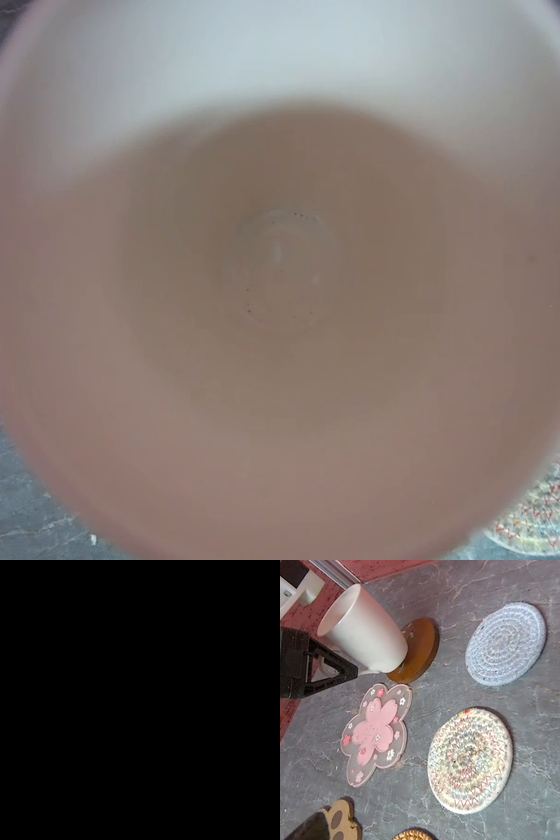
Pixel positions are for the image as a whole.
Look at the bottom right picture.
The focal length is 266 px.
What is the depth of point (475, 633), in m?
0.371
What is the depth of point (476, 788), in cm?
26.5
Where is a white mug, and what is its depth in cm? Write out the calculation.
Location: (362, 635)
Edge pixels: (347, 655), (386, 612)
Span in the image = √((386 − 347)² + (655 − 612)²) = 58 px
Real span ≈ 7.3 cm
Depth = focal length × real span ÷ span in the image = 266 × 7.3 ÷ 58 = 33.5 cm
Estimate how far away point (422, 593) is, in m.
0.497
